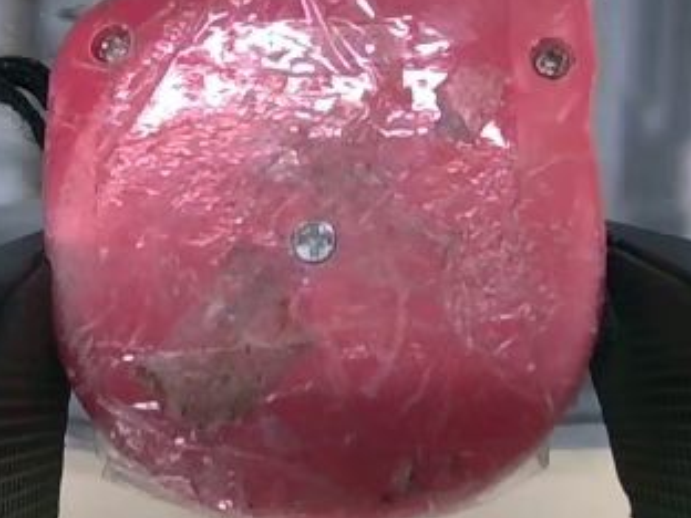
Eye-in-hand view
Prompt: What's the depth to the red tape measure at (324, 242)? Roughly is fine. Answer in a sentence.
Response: I'd say 8 centimetres.

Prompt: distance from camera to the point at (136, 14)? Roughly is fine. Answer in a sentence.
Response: It's about 8 centimetres away.

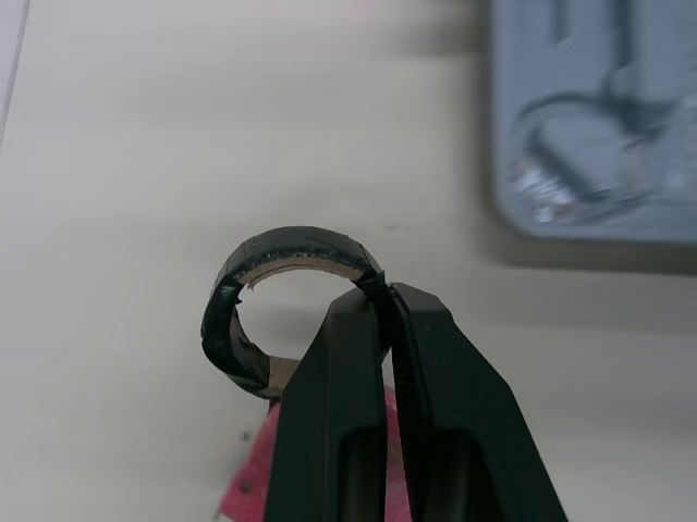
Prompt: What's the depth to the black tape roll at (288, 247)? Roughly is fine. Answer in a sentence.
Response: I'd say 8 centimetres.

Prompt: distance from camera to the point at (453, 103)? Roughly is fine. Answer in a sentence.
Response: It's about 15 centimetres away.

